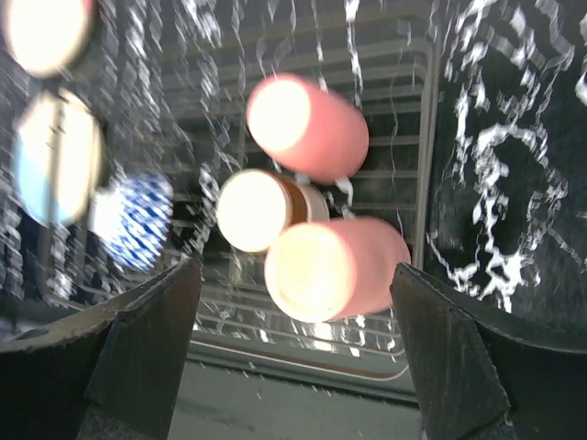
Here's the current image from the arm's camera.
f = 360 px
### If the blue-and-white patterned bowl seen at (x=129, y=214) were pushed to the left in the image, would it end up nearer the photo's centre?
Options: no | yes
no

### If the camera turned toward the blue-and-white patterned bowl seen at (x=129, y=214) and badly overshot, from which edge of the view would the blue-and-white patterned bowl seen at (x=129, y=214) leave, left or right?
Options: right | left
right

